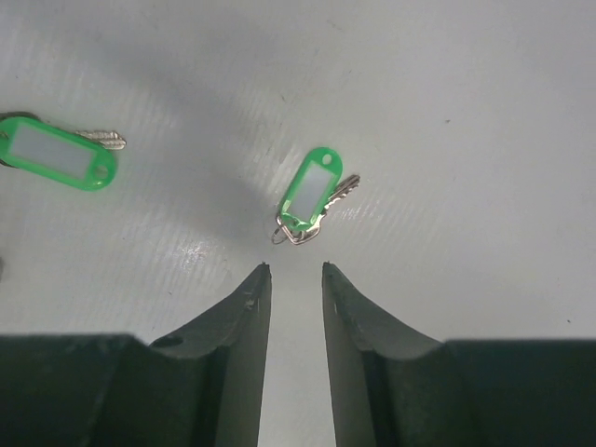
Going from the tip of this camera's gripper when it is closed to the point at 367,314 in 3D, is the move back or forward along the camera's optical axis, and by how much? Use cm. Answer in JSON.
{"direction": "back", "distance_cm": 5.8}

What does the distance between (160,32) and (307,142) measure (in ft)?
0.28

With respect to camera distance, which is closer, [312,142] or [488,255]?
[312,142]

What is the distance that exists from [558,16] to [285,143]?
18.1 cm

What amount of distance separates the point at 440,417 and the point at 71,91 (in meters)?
0.19

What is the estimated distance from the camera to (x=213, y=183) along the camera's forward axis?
189 mm

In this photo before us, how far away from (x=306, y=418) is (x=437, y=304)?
0.12m

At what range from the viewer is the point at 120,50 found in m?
0.16

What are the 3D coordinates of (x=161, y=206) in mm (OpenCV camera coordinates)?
(-70, -11, 185)

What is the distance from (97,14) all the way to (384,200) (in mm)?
170

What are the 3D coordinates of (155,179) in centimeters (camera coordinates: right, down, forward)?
(-7.2, -2.4, 18.0)

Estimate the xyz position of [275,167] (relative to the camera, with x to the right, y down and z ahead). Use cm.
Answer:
(-1.3, -3.3, 19.5)

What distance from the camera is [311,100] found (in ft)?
0.62

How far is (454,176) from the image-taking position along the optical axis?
0.23m

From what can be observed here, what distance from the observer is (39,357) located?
0.03 metres

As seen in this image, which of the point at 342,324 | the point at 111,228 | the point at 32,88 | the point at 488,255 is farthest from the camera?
the point at 488,255

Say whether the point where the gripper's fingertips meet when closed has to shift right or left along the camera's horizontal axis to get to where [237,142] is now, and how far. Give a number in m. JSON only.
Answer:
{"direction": "left", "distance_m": 0.030}

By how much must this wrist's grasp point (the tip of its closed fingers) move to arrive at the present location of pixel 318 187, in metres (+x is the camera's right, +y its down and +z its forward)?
(0.012, -0.041, 0.057)

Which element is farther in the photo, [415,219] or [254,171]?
[415,219]

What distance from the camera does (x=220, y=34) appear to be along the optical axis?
168 millimetres

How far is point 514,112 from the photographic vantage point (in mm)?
226

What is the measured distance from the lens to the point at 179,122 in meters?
0.17

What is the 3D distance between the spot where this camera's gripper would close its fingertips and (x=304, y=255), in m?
0.07

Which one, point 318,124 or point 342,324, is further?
point 318,124

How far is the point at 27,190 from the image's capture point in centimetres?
16.6

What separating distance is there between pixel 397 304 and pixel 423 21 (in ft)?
0.56

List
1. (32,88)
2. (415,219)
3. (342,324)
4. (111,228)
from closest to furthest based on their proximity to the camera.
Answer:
(342,324)
(32,88)
(111,228)
(415,219)
